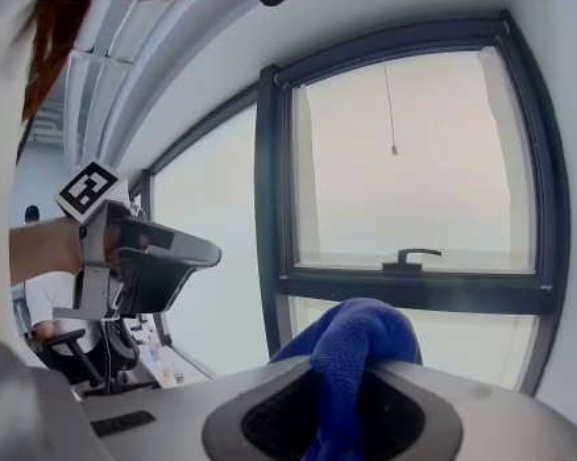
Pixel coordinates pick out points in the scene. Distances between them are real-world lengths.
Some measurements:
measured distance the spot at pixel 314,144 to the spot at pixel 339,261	44.9 centimeters
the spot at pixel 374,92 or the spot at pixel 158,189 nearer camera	The spot at pixel 374,92
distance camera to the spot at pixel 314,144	73.9 centimeters
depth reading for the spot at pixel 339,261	67.1 centimeters
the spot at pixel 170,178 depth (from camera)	157.4 centimeters
